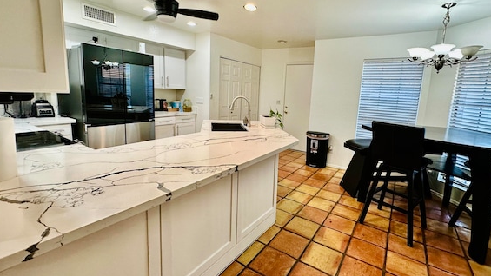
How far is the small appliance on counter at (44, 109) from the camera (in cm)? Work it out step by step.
Endpoints: (31, 109), (54, 109)
True size ≈ 29.3 cm
Size in pixels = 54 − 31 = 23 px
Focal length ≈ 220 px
Distance from the camera = focal length × true size ÷ size in pixels = 220 × 29.3 ÷ 23 = 280.3 cm
